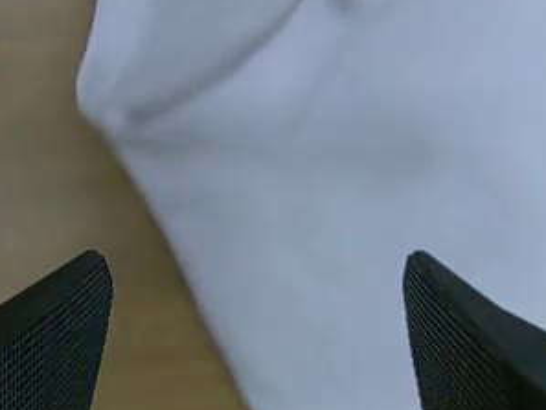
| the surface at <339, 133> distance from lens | 22cm |
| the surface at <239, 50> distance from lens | 21cm |
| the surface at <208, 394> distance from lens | 24cm |
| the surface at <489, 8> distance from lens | 22cm |
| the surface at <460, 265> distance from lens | 24cm |
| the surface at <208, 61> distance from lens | 21cm |
